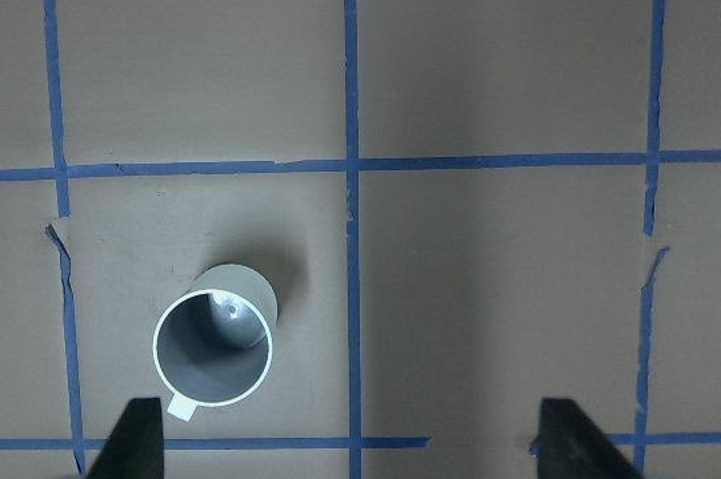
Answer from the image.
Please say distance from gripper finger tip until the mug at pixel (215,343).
I'd put it at 14.7in.

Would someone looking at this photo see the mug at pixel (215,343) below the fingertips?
No.

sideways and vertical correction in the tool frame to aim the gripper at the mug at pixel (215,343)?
It's 3.2in left and 4.3in down in the gripper's frame.

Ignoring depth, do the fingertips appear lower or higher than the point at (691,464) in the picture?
In the picture, the fingertips appear higher than the point at (691,464).

